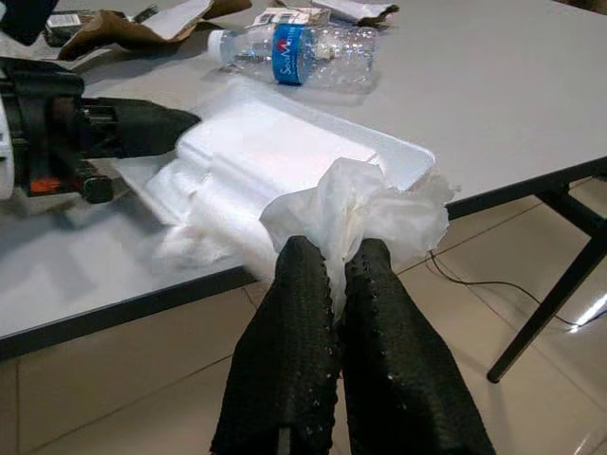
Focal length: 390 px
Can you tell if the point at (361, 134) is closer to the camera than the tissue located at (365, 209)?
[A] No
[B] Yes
A
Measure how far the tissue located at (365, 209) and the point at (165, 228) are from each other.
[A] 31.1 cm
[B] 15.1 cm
B
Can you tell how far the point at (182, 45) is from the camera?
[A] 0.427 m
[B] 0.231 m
A
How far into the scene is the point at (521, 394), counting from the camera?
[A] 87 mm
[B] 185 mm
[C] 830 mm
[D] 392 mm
C
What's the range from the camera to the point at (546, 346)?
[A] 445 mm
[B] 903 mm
B
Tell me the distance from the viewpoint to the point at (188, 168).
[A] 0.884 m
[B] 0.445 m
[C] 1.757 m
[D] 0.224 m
D
